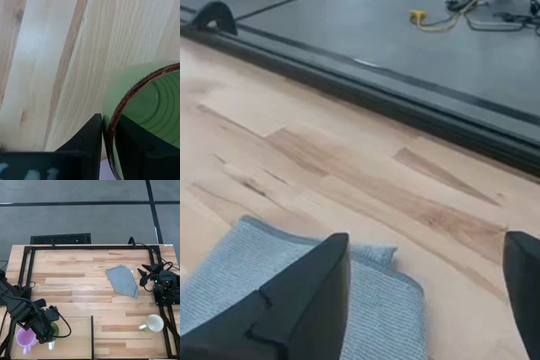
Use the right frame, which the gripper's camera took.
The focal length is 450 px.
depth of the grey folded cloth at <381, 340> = 0.24 metres
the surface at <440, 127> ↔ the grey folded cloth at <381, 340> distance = 0.22 metres
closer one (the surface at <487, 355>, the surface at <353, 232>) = the surface at <487, 355>
